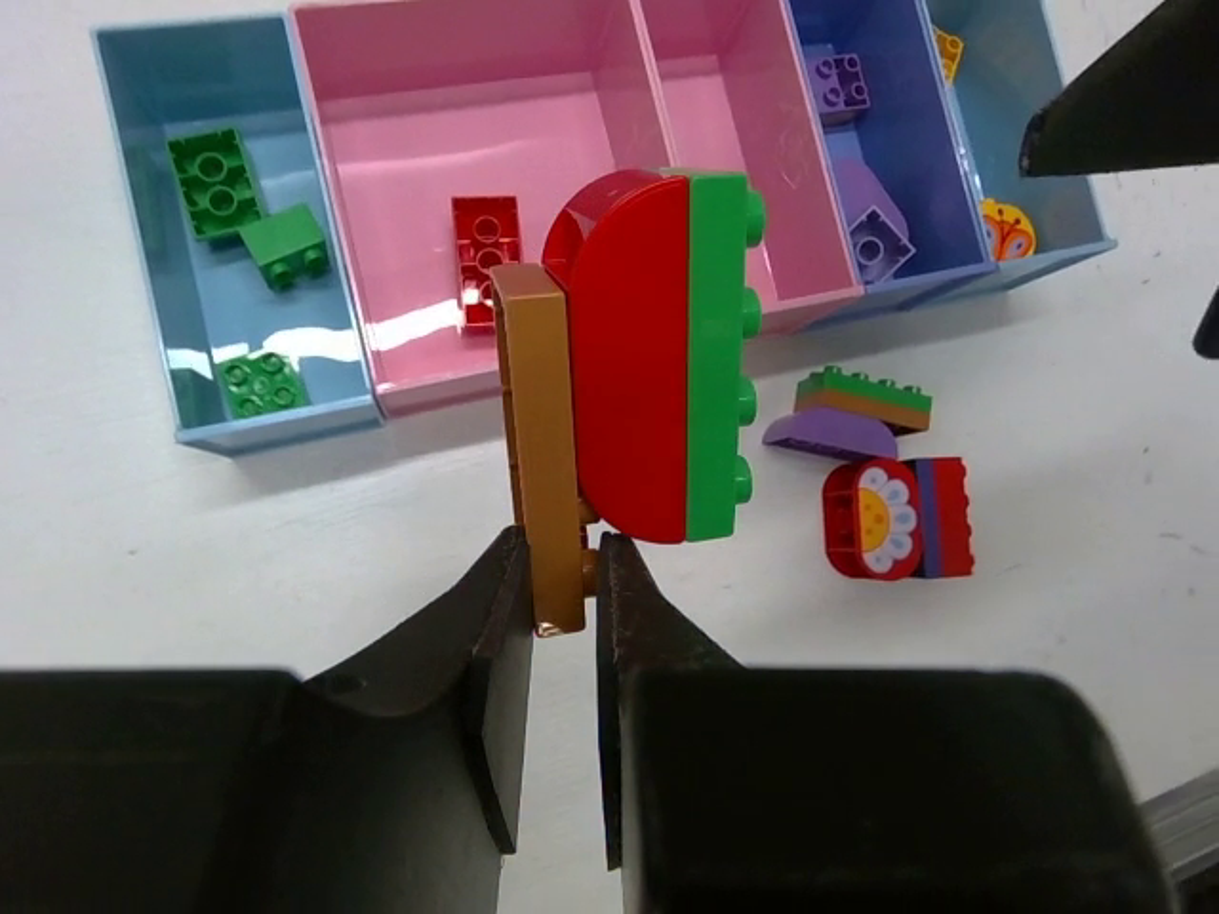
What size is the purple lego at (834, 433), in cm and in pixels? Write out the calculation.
True size ≈ 6.4 cm
Opposite edges: (775, 421), (896, 447)
Apparent size = √((896 − 775)² + (447 − 421)²) = 124 px
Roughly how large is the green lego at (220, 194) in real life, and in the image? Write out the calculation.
True size ≈ 4.6 cm
Opposite edges: (202, 134), (232, 234)
Apparent size = √((232 − 202)² + (234 − 134)²) = 104 px
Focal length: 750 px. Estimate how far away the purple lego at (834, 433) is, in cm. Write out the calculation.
Depth = focal length × true size ÷ apparent size = 750 × 6.4 ÷ 124 = 38.7 cm
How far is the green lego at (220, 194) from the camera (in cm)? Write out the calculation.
Depth = focal length × true size ÷ apparent size = 750 × 4.6 ÷ 104 = 33.2 cm
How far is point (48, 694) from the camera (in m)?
0.034
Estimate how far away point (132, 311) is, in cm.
34.8
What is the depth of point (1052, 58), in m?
0.387
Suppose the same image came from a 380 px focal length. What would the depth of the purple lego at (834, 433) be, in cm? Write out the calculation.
Depth = focal length × true size ÷ apparent size = 380 × 6.4 ÷ 124 = 19.6 cm
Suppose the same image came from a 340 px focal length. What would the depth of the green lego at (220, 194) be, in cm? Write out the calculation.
Depth = focal length × true size ÷ apparent size = 340 × 4.6 ÷ 104 = 15.0 cm
